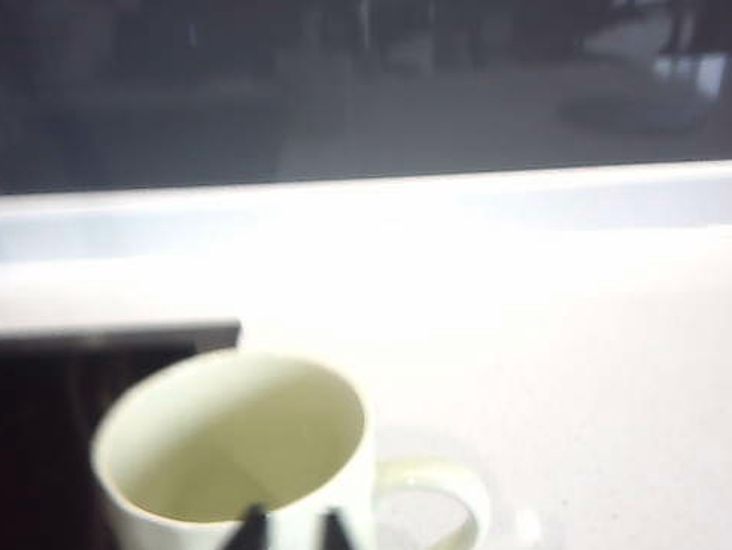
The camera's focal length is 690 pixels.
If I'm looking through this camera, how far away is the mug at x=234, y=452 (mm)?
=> 258 millimeters
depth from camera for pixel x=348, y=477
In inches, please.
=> 8.0 inches
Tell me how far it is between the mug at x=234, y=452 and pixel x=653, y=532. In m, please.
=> 0.178 meters
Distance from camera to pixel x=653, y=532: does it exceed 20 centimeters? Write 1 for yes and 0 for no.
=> 1
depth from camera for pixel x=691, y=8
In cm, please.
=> 50.8 centimeters
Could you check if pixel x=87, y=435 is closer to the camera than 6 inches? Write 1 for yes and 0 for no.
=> 0
